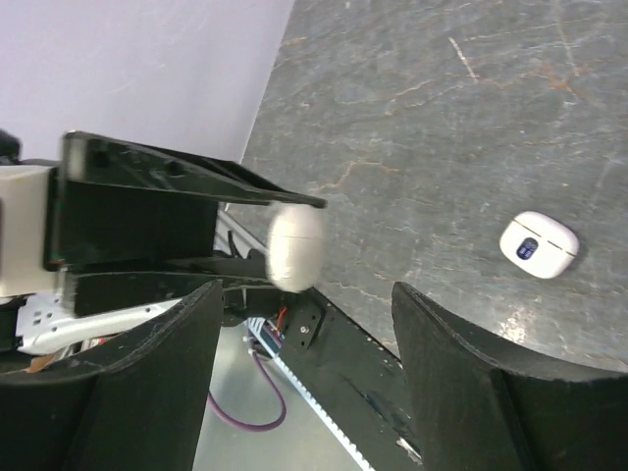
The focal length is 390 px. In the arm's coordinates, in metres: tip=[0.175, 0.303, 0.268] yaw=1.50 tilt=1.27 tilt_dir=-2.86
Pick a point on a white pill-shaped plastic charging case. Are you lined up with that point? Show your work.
White pill-shaped plastic charging case: at (535, 240)
Where the gripper would land if lowered straight down: (539, 310)
Offset right in the image ~ 0.012 m
Offset up in the image ~ 0.052 m
Image right, in the arm's axes = (cos(yaw), sin(yaw)) = (cos(1.50), sin(1.50)) = (0.071, 0.997)
Image up, in the arm's axes = (-sin(yaw), cos(yaw)) = (-0.997, 0.071)
Move = offset right * image right + offset up * image up = 0.012 * (0.071, 0.997) + 0.052 * (-0.997, 0.071) = (-0.051, 0.016) m
New position = tip + move = (0.175, 0.303) + (-0.051, 0.016) = (0.124, 0.319) m
Distance to move = sqrt((-0.051)**2 + 0.016**2) = 0.053 m
Lined up (within 0.02 m)? 0.053 >= 0.02, so no
